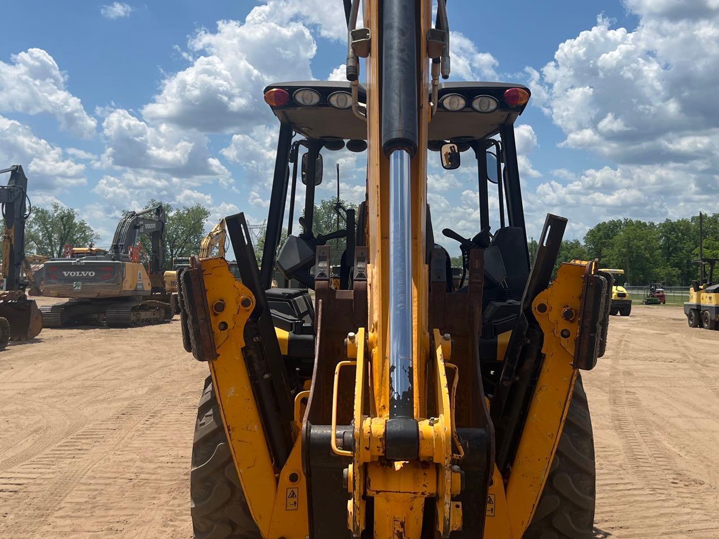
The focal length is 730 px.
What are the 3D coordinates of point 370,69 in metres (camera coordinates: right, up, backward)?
(0.05, 0.83, -3.02)

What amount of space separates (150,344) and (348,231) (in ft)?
46.7

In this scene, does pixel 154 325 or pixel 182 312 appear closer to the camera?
pixel 182 312

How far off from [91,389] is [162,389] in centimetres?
108

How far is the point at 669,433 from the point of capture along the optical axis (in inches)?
326

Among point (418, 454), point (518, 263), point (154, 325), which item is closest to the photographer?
point (418, 454)

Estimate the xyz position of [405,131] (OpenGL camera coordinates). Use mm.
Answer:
(174, 529, -2775)

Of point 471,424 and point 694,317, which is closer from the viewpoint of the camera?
point 471,424

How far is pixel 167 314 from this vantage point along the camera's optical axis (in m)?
26.0

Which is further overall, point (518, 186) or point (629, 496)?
point (629, 496)

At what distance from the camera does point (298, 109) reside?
14.3 ft

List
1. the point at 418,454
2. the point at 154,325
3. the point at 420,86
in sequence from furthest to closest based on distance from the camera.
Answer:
the point at 154,325 > the point at 420,86 > the point at 418,454

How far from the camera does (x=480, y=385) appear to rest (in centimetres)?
320

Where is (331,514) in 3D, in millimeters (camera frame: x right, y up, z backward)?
(-109, -966, -2939)

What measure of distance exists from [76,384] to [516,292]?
9.22 m

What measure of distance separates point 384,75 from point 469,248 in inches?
84.4

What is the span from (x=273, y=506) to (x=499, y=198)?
2.52 meters

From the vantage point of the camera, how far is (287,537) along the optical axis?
134 inches

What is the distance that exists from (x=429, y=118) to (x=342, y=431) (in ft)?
4.39

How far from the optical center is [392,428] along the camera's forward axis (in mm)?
2513

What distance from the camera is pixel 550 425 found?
3342mm

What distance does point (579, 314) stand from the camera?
3.32m

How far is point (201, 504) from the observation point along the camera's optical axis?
12.6 feet
